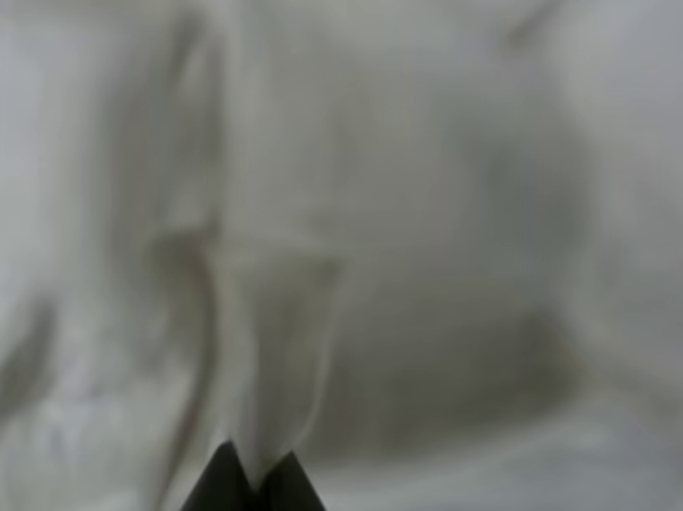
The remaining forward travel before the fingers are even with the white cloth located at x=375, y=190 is 4.8 cm.
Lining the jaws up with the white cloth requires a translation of 2.4 cm to the right and 2.9 cm up.
